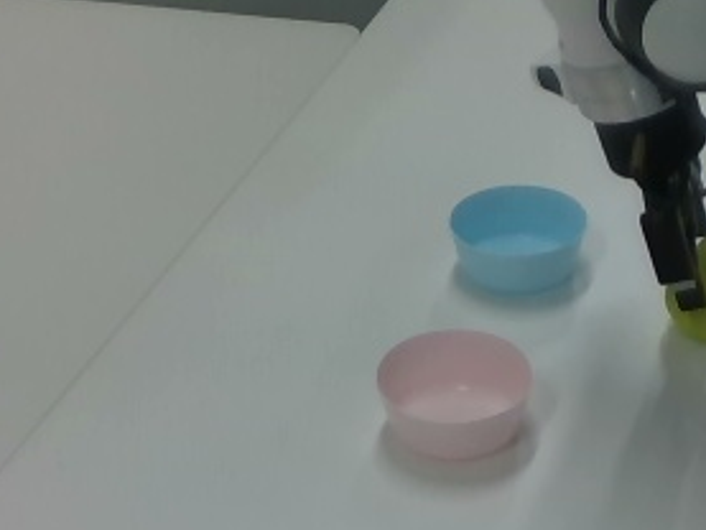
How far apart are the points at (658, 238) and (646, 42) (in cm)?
20.2
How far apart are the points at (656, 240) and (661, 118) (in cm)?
8.6
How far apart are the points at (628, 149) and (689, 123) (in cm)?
4.6
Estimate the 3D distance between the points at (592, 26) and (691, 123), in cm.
11.3
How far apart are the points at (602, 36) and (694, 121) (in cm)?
10.6
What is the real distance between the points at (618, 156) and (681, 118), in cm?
5.3
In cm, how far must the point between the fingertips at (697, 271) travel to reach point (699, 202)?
5.5
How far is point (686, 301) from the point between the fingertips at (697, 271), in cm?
5.9
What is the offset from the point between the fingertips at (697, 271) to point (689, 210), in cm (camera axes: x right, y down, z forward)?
-2.2, -4.0, -7.0
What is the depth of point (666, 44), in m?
0.934
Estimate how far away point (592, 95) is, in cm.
108.3
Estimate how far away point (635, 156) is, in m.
1.109
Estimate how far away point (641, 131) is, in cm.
110.9
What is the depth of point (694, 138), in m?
1.107
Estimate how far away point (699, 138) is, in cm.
111.3
